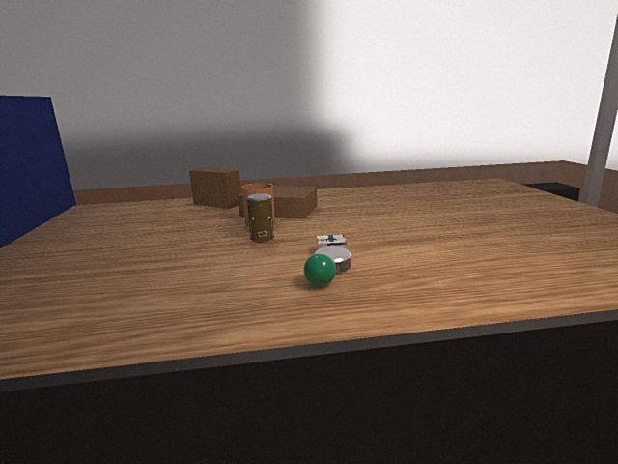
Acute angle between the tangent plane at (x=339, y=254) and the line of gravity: 88 deg
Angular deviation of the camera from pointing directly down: 71 deg
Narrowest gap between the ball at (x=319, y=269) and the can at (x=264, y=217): 10.4 inches
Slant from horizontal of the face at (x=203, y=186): 90 deg
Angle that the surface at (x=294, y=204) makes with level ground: 90 deg
